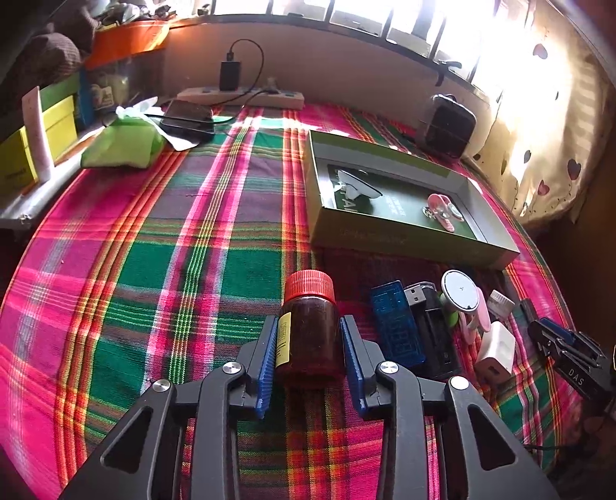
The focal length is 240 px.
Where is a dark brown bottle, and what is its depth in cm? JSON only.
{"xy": [308, 346], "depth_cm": 9.6}
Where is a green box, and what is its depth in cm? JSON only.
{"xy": [392, 223], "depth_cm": 15.6}
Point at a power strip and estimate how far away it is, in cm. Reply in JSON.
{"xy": [208, 96], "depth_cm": 34.3}
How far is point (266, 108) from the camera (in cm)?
37.5
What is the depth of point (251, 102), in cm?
37.4
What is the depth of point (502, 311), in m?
0.150
